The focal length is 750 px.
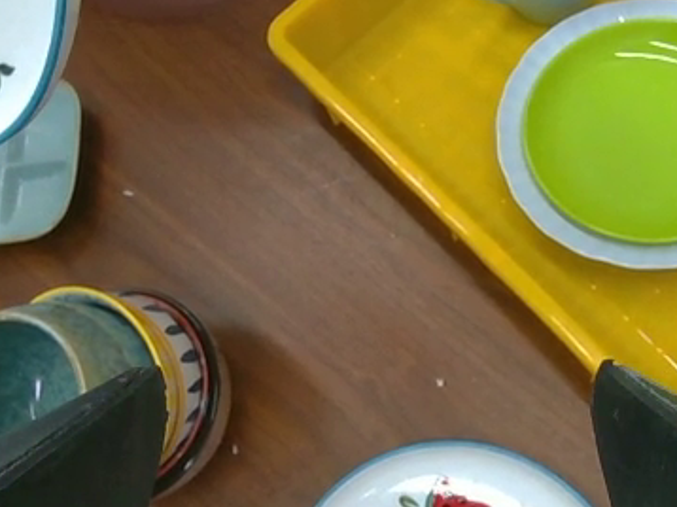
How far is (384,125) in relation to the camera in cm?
52.8

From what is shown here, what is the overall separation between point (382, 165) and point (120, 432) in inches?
16.38

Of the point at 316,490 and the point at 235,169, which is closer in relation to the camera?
the point at 316,490

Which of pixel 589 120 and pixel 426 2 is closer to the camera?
pixel 589 120

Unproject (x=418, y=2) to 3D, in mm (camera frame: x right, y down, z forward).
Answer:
(60, -184, 555)

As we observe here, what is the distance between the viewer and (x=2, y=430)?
408mm

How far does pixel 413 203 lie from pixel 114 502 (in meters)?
0.40

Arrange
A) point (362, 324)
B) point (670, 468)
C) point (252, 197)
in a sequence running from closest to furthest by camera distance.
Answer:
point (670, 468) → point (362, 324) → point (252, 197)

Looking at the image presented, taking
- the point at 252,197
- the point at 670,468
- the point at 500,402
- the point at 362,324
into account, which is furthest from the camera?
the point at 252,197

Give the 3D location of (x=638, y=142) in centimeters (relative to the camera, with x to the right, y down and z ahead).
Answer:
(18.2, -6.7, 44.5)

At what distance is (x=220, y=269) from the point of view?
0.53 m

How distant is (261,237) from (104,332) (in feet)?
0.56

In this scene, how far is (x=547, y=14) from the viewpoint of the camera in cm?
50.4

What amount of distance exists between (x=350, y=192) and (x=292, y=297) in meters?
0.09

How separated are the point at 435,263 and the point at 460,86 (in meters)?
0.13

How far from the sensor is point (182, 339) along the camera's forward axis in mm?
424

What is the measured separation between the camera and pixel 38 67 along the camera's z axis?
0.24 metres

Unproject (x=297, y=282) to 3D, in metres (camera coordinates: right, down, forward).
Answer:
(-0.027, 0.020, 0.510)

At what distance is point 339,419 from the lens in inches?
18.56

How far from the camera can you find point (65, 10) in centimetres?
22.6

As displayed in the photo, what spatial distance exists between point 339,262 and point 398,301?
5.0 cm

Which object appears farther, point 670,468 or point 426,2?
point 426,2

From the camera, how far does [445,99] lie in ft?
1.72
